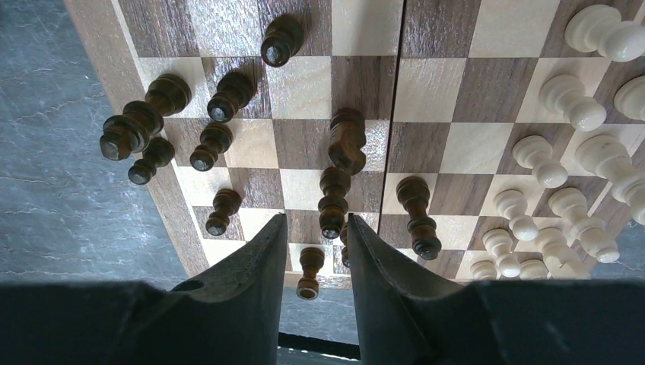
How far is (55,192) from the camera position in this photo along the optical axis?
243 millimetres

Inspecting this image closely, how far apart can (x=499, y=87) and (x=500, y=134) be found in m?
0.025

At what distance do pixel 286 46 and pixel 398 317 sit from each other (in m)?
0.098

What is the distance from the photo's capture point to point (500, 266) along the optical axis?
0.186 m

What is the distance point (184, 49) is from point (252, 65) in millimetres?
31

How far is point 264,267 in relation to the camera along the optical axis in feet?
0.286

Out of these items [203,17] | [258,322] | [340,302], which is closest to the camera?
[258,322]

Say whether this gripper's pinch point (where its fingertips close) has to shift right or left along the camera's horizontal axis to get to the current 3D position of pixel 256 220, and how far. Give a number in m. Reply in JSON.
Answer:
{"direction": "left", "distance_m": 0.039}

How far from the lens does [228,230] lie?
21.8cm

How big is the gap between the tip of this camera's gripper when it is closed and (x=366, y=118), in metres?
0.056

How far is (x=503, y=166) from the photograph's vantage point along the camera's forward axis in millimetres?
171

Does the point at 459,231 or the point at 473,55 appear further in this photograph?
the point at 459,231

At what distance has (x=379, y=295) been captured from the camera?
0.239ft

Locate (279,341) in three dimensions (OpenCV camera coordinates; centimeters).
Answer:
(-4.6, 17.5, 36.2)

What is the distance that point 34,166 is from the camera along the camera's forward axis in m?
0.229

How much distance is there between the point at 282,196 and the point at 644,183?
167 millimetres

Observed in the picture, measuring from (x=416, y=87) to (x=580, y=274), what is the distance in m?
0.132

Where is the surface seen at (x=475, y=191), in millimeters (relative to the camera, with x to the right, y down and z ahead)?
(86, 5, 182)

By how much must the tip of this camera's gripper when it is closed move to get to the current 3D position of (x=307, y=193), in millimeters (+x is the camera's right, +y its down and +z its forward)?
(-6, -12, 42)

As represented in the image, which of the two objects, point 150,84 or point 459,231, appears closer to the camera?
point 150,84

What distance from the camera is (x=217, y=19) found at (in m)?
0.137

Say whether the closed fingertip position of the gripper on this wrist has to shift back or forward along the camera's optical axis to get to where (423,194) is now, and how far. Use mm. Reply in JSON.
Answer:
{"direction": "forward", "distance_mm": 23}

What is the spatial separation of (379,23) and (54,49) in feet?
0.570

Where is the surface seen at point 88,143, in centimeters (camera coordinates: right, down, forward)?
(-15.3, -2.6, 21.3)

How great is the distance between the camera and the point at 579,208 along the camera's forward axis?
0.553ft

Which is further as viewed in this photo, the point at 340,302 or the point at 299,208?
the point at 340,302

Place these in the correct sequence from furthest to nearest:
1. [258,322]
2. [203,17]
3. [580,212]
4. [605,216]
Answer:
1. [605,216]
2. [580,212]
3. [203,17]
4. [258,322]
